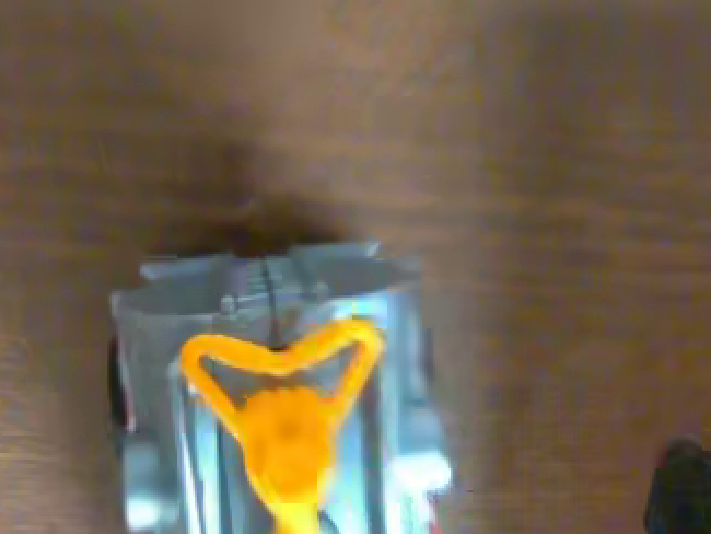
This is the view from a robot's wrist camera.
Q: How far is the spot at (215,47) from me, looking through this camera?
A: It's about 0.155 meters away.
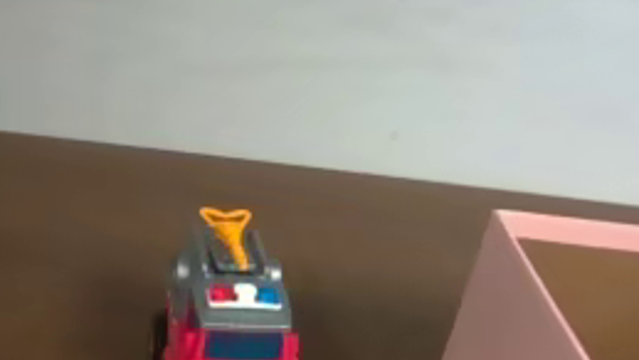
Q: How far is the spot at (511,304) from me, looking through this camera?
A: It's about 0.333 meters away.
